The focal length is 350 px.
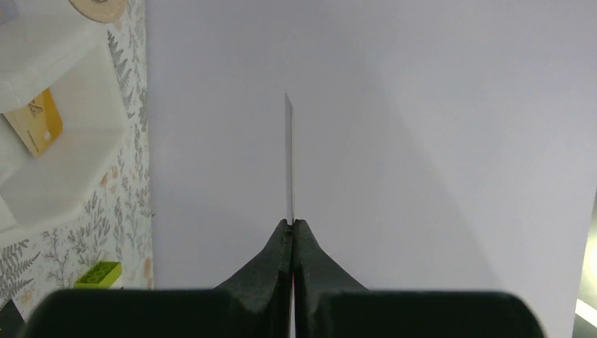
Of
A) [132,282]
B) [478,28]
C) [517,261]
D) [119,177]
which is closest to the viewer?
[119,177]

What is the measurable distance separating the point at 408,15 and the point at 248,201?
18.09 inches

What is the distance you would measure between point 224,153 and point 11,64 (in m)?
0.45

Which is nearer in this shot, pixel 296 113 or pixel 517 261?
pixel 296 113

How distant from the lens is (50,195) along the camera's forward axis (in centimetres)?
31.1

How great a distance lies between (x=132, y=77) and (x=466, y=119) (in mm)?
612

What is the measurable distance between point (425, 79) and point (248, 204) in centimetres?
41.5

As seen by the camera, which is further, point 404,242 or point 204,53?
point 404,242

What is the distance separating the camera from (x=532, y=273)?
0.74 meters

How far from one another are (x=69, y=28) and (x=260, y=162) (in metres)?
0.42

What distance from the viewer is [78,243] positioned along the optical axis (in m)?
0.44

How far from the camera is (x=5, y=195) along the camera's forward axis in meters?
0.31

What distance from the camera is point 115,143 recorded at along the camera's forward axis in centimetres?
37.8

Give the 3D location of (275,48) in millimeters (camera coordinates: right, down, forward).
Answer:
(-43, -222, 658)

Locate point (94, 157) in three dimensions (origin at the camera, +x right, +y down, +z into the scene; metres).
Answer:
(-0.210, -0.012, 0.358)

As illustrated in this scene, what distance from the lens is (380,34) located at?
65.7 centimetres

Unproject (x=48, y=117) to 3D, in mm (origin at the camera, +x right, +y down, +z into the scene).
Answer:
(-262, -53, 365)

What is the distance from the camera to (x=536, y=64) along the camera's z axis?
0.66m

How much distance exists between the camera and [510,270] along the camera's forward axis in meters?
0.74

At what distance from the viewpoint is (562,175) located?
70.2 centimetres

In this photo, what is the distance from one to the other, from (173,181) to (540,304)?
32.08 inches

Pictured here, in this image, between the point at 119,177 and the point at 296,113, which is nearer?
the point at 119,177

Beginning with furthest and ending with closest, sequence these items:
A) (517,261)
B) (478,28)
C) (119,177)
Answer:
(517,261) → (478,28) → (119,177)
